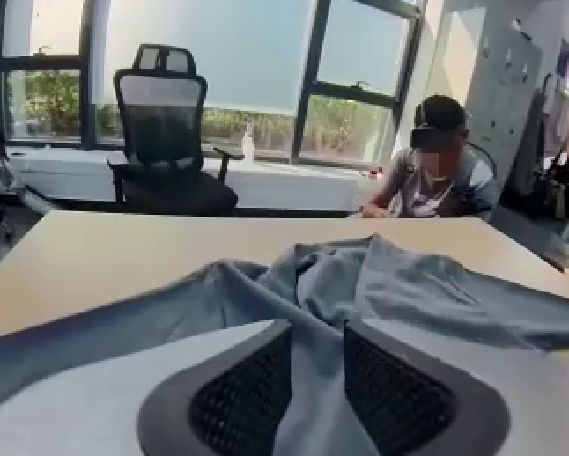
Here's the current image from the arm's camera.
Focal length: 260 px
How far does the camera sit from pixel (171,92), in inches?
50.4 inches
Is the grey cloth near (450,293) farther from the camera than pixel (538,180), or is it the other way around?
pixel (538,180)
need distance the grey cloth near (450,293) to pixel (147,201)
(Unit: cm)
117.2 centimetres
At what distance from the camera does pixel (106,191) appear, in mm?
1675 millimetres
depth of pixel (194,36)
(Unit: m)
1.553 metres
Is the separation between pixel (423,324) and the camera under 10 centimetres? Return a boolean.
false
